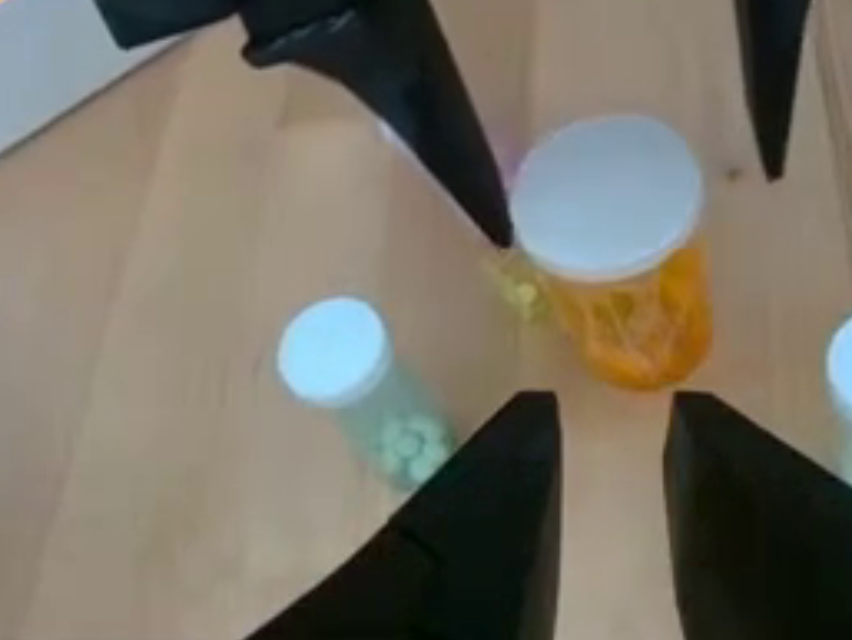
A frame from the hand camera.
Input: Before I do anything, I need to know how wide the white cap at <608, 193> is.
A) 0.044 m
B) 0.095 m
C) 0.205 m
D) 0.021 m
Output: A)
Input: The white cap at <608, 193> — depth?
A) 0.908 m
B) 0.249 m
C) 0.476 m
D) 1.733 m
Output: B)
